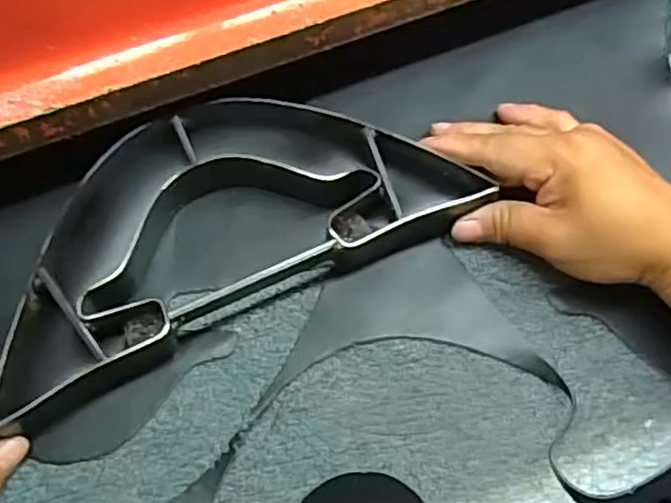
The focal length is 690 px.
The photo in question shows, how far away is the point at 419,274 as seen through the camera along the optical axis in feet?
1.244

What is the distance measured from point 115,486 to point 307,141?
0.709ft

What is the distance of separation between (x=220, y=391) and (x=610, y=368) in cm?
20.4

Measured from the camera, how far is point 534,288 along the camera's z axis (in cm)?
37.9

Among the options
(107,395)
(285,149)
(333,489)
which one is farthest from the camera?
(285,149)

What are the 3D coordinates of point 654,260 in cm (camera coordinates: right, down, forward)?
(15.3, 0.4, 33.0)

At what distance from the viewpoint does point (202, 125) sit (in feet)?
1.313

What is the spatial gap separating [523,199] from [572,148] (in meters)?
0.040

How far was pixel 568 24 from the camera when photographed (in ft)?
1.497

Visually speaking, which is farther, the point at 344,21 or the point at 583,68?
the point at 583,68

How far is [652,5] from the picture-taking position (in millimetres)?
457

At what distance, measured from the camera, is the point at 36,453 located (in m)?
0.335

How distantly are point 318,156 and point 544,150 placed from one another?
12.7 centimetres

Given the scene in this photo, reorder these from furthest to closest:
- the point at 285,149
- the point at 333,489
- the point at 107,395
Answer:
the point at 285,149
the point at 107,395
the point at 333,489

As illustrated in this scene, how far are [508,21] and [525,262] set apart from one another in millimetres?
177

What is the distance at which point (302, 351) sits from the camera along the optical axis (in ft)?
1.188

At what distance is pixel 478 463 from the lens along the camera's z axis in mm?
340

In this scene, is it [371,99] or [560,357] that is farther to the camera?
[371,99]

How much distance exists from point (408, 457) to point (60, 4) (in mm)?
273

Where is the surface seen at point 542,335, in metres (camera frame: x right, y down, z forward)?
(0.110, 0.045, 0.367)

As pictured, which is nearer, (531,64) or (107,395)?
(107,395)

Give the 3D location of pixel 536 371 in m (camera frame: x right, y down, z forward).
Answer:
(0.104, 0.062, 0.356)

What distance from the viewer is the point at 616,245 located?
1.092ft
